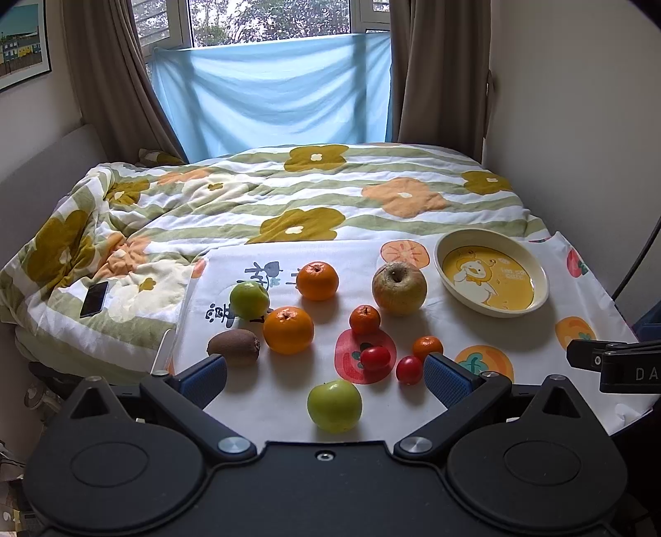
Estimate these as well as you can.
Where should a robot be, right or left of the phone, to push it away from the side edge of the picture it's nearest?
left
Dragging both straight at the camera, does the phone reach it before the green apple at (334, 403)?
no
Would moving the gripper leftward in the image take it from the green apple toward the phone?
yes
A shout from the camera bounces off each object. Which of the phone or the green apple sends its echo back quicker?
the green apple
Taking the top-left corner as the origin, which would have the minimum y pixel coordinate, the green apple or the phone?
the phone
